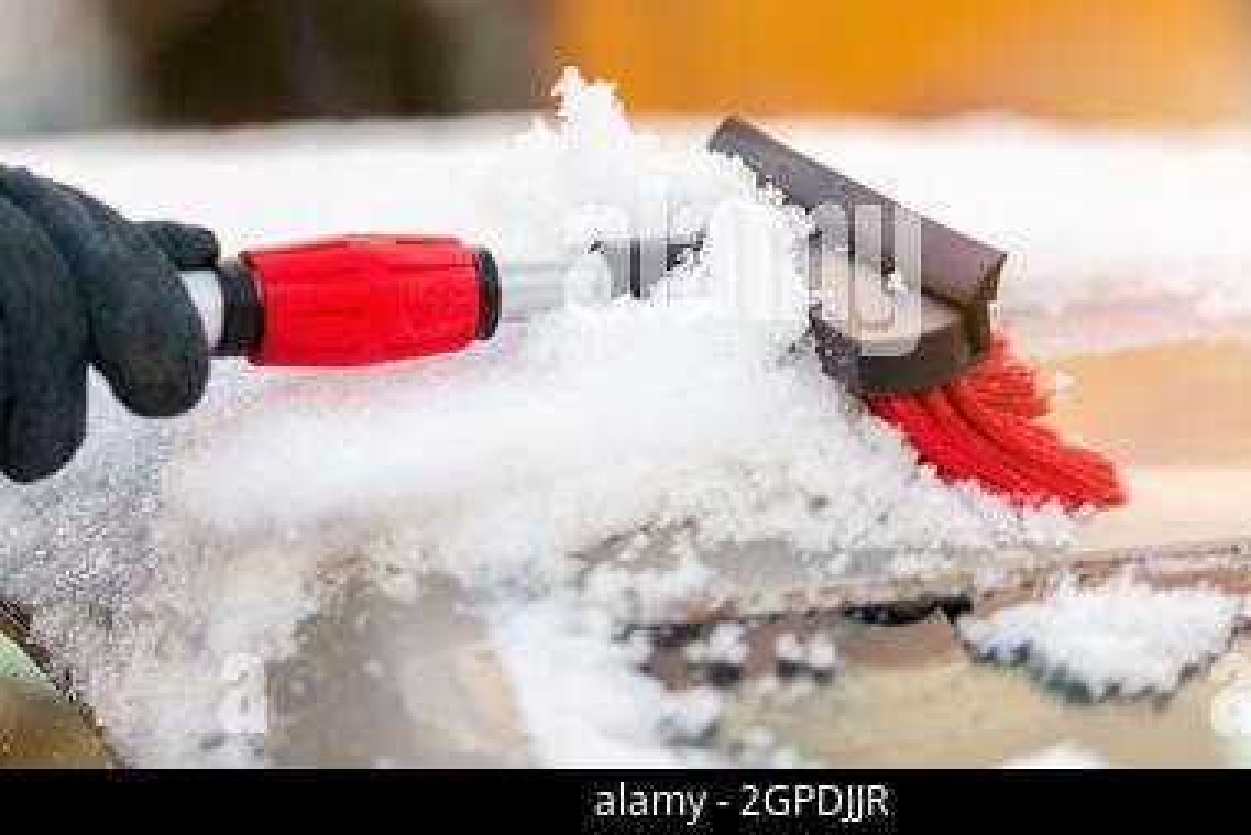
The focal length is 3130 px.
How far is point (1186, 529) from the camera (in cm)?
109.0
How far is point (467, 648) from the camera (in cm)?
101.4
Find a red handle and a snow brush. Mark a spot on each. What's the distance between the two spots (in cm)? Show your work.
Red handle: at (364, 298), depth ≈ 107.8 cm
Snow brush: at (856, 318), depth ≈ 109.4 cm
Difference across the image ≈ 17.0 cm
Depth difference = 109.4 - 107.8 = 1.6 cm
Total distance = sqrt(difference across the image^2 + depth difference^2) = sqrt(17.0^2 + 1.6^2) = 17.1 cm
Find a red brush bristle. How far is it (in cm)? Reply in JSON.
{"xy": [1001, 437], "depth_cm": 109.5}
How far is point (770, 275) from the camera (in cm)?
112.0
